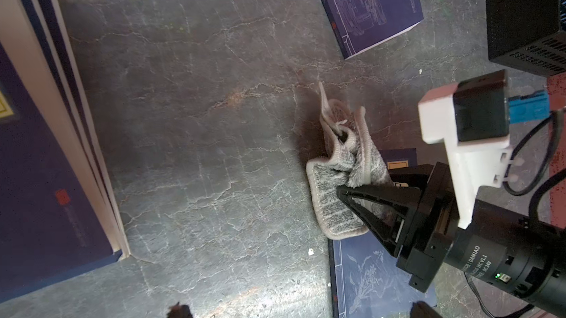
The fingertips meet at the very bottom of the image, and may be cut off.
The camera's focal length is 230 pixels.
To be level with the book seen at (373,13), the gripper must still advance 27.2 cm.
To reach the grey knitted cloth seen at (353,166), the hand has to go right.
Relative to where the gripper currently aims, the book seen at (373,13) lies 8.7 cm to the right and 13.8 cm up.
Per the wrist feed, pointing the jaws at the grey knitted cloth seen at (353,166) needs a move up.
